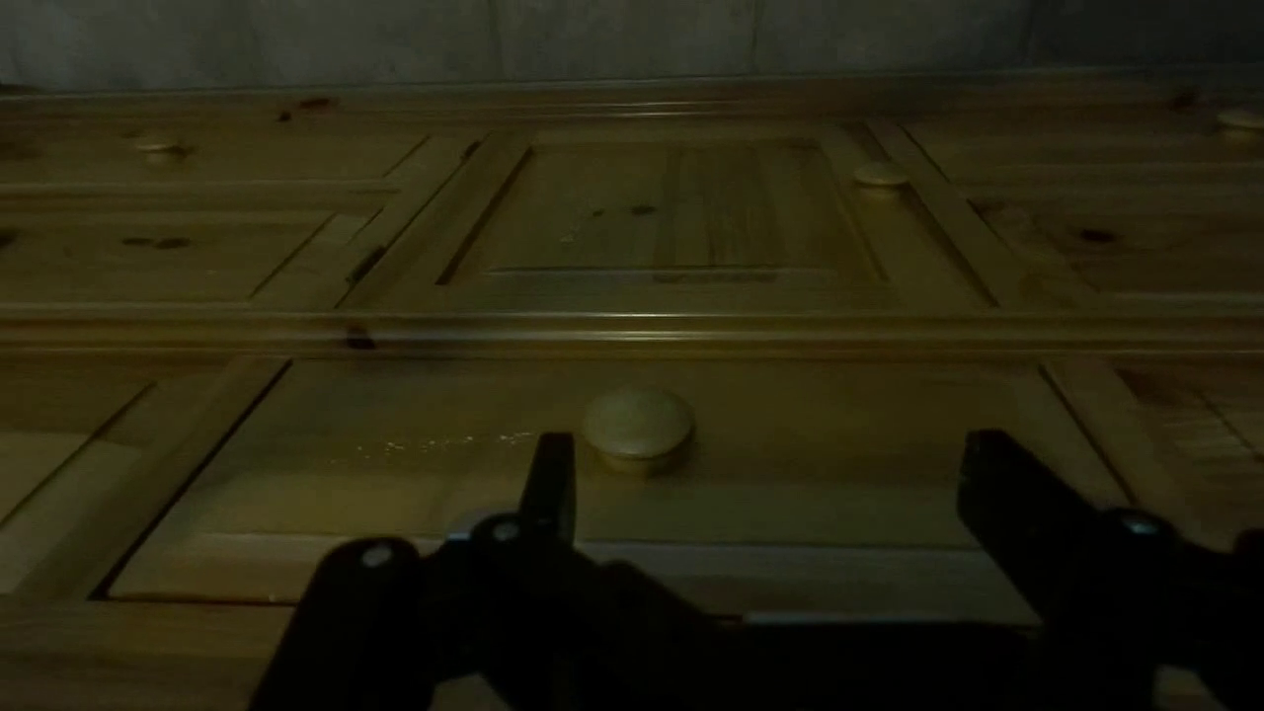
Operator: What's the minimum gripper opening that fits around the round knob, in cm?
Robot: The estimated width of the round knob is 4.7 centimeters.
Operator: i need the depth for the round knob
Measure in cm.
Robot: Looking through the camera, the round knob is about 29.3 centimeters away.
